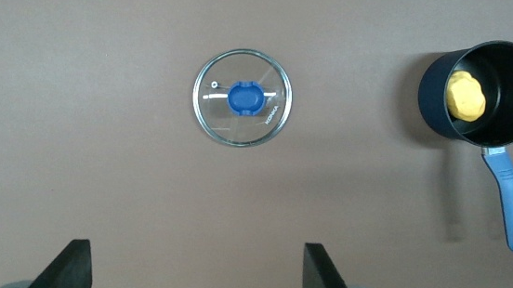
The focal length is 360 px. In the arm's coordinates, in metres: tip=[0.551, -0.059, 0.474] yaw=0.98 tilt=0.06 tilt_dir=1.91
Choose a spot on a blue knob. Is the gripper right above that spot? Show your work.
Blue knob: at (245, 95)
Going straight down, the gripper lands at: (205, 151)
Offset right in the picture ≈ 0.067 m
Offset up in the picture ≈ 0.096 m
Picture right, in the arm's axes = (cos(yaw), sin(yaw)) = (cos(0.98), sin(0.98)) = (0.557, 0.830)
Picture up, in the arm's axes = (-sin(yaw), cos(yaw)) = (-0.830, 0.557)
Move = offset right · picture right + offset up · picture up = 0.067 · (0.557, 0.830) + 0.096 · (-0.830, 0.557) = (-0.042, 0.109) m
Target = tip + move = (0.551, -0.059) + (-0.042, 0.109) = (0.509, 0.050) m
Length of the move = √((-0.042)² + 0.109²) = 0.117 m
Lined up (within 0.02 m)? 0.117 ≥ 0.02, so no
